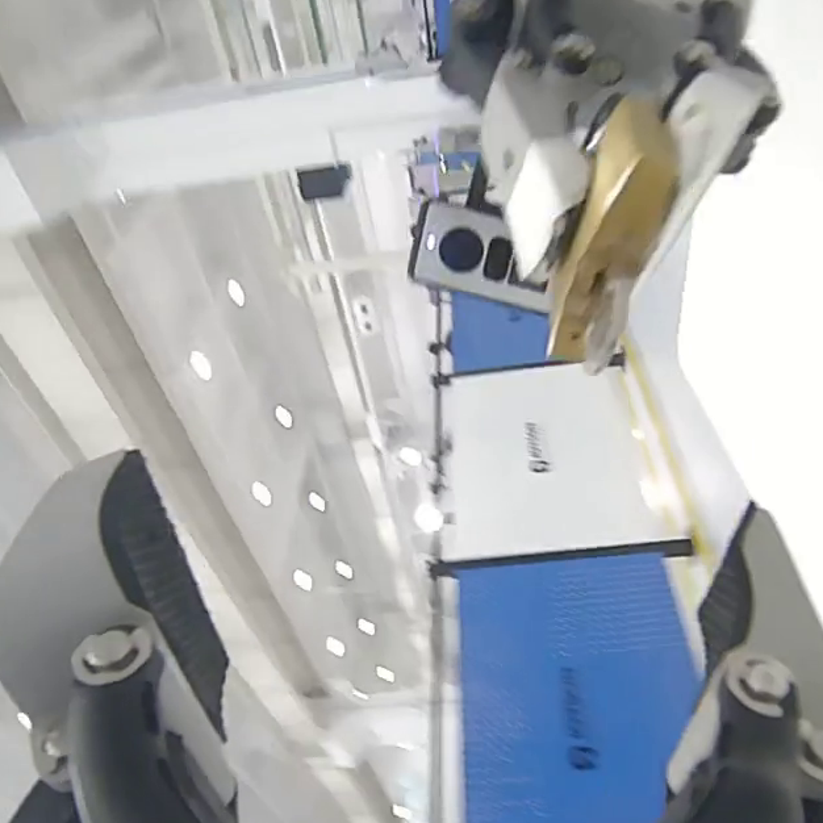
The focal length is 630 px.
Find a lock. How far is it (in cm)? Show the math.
Pixel: (610, 247)
Endpoints: (576, 222), (655, 249)
Size in pixels = sqrt((655 - 576)**2 + (249 - 222)**2) = 83 px
Real size ~ 1.6 cm
Depth = focal length * real size / size in pixels = 630 * 1.6 / 83 = 12.1 cm
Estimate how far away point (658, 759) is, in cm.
209.0
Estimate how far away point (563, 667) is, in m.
2.36
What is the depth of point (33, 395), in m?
3.96
